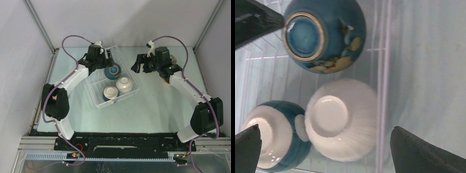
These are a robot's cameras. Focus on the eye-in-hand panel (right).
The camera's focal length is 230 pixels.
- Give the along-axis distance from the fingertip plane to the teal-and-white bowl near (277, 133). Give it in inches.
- ~3.6 inches
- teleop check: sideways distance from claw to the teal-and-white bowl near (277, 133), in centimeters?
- 6.8 centimeters left
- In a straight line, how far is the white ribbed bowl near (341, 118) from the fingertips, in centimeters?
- ~12.9 centimeters
